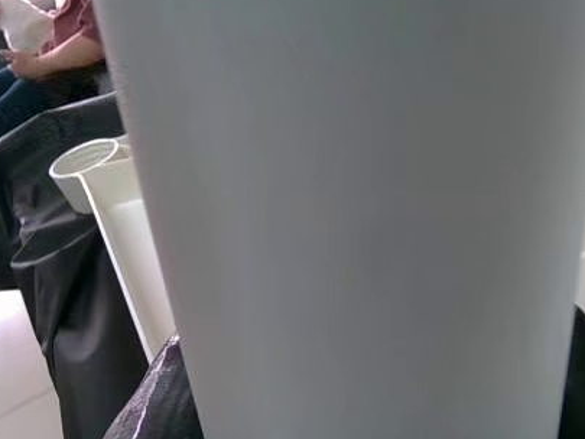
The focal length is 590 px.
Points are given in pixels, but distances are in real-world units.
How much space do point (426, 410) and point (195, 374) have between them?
0.022 metres

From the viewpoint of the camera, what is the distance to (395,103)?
0.048 m

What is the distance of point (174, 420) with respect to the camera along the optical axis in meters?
0.061

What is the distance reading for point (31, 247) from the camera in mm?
437

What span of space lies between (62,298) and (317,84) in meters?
0.383

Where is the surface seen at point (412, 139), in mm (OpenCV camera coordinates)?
(10, -7, 49)

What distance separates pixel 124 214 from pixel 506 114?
386 millimetres

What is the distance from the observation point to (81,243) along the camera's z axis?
1.421ft

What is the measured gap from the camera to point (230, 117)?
5.1cm

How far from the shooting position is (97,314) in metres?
0.364

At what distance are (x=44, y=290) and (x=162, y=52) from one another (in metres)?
0.389

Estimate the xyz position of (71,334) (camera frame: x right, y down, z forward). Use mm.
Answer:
(-135, 70, 360)

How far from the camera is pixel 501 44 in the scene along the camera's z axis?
0.048 meters

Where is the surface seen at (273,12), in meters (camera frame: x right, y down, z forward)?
(-0.001, -0.016, 0.046)

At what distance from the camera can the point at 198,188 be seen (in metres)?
0.055

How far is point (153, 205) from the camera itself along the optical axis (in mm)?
60

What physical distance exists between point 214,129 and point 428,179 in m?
0.019
